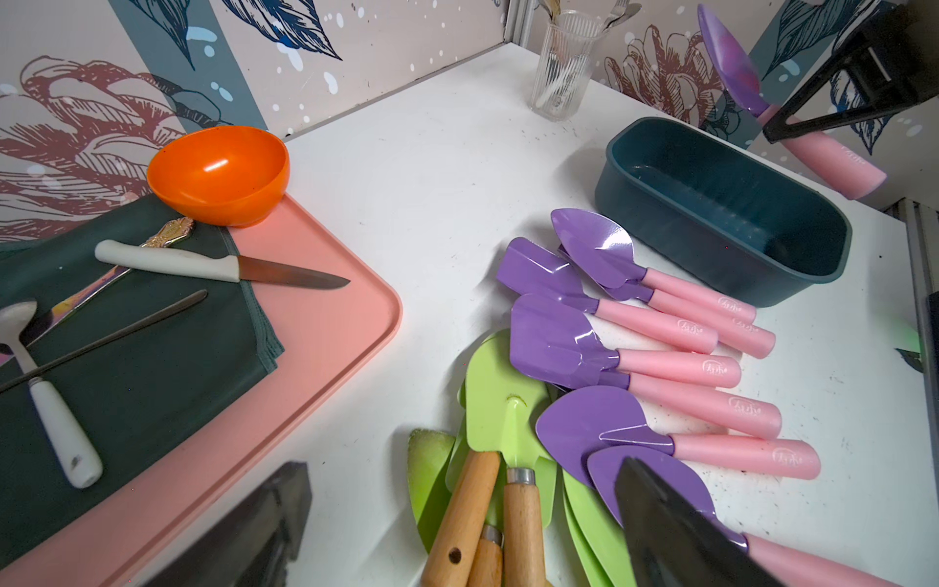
Q: Given the gripper's current pointing direction, how far ahead of the fingertips is the pink tray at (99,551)?
A: 4.2cm
Q: the purple shovel at (797,567) less than 10cm from the end effector fingertips
A: No
Q: Is the knife at (174,261) on the left or right of the gripper as seen in the photo?
A: Left
Q: Give me the in-plane correction for aiming the gripper at the orange bowl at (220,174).
A: Left by 24.4cm, up by 3.3cm
Q: Homework: in the wrist camera image, how far above or below the gripper axis is the pink tray?
A: Down by 12.4cm
Q: Tell me whether the jaws would still fall short of the orange bowl once pushed 14cm along their axis.
A: Yes
Q: Where is the pink tray left-right relative to the gripper fingers, and how far?
A: Left by 20.9cm
